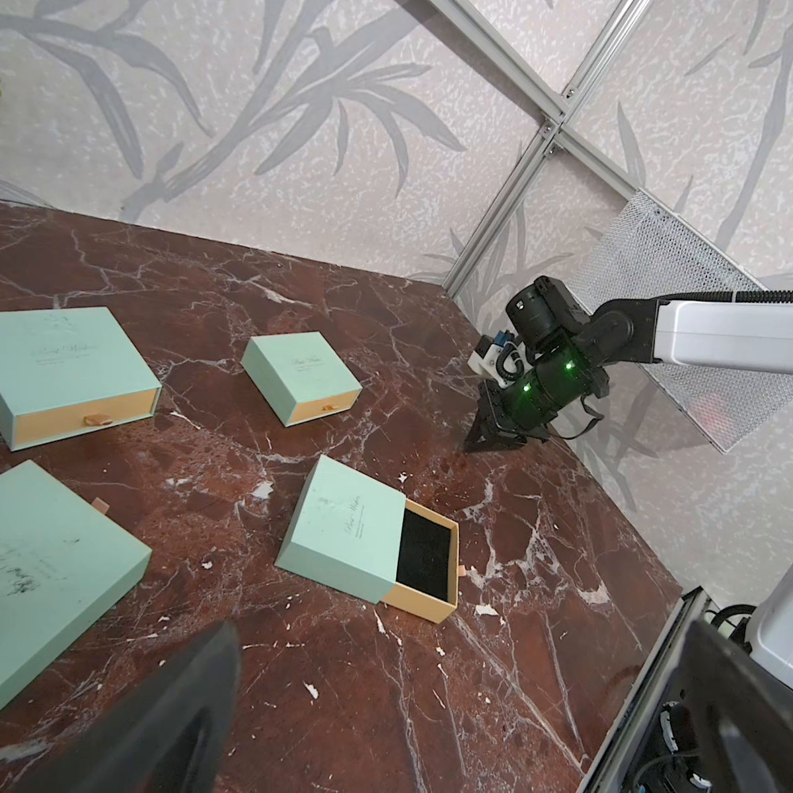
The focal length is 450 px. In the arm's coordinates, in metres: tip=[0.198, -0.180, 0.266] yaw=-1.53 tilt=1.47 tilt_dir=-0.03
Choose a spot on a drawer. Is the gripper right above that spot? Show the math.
Drawer: pixel (425, 549)
Going straight down, the gripper lands: below the image
Gap right in the image ≈ 0.117 m
Gap up in the image ≈ 0.228 m
Image right, in the arm's axes = (cos(yaw), sin(yaw)) = (cos(-1.53), sin(-1.53)) = (0.041, -0.999)
Image up, in the arm's axes = (-sin(yaw), cos(yaw)) = (0.999, 0.041)
Move = gap right * image right + gap up * image up = 0.117 * (0.041, -0.999) + 0.228 * (0.999, 0.041) = (0.233, -0.108) m
Target = tip + move = (0.198, -0.180) + (0.233, -0.108) = (0.431, -0.288) m
Distance to move = sqrt(0.233^2 + (-0.108)^2) = 0.257 m
Lined up (within 0.02 m)? 0.257 >= 0.02, so no
